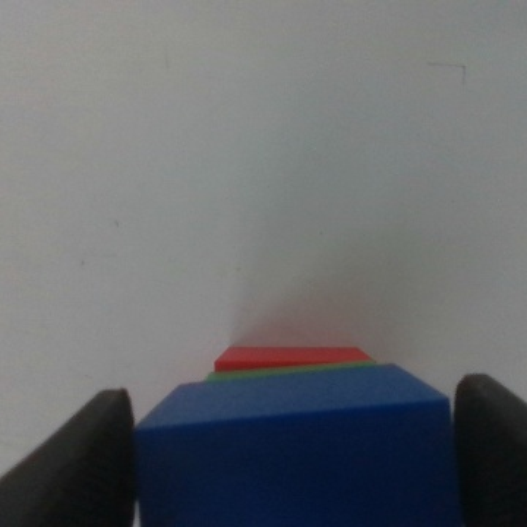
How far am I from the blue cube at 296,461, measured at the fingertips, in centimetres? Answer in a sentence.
The blue cube at 296,461 sits 1.1 centimetres from the gripper's fingertips.
